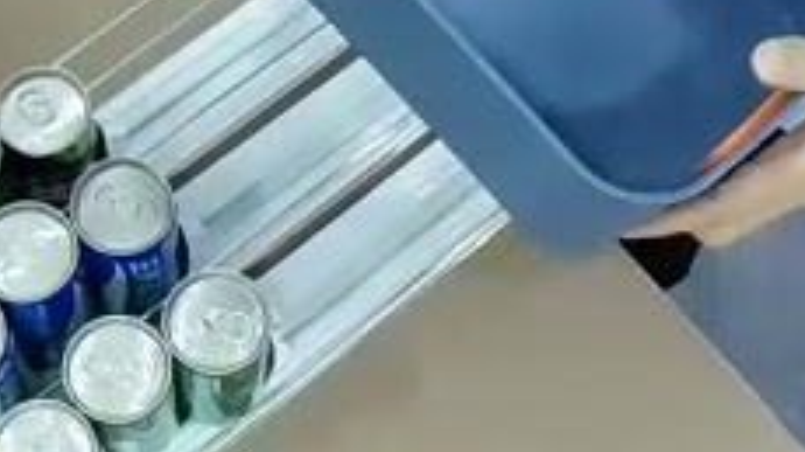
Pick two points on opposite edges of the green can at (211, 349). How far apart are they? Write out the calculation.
Real size ~ 4.8 cm
Endpoints: (173, 358), (272, 335)
Apparent size = sqrt((272 - 173)**2 + (358 - 335)**2) = 102 px
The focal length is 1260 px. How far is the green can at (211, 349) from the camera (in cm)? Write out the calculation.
Distance from the camera = focal length * real size / apparent size = 1260 * 4.8 / 102 = 59.3 cm
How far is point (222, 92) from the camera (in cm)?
78.7
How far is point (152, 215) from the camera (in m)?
0.61
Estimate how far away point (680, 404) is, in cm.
71.9
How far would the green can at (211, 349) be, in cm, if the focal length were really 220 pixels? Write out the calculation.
Distance from the camera = focal length * real size / apparent size = 220 * 4.8 / 102 = 10.4 cm
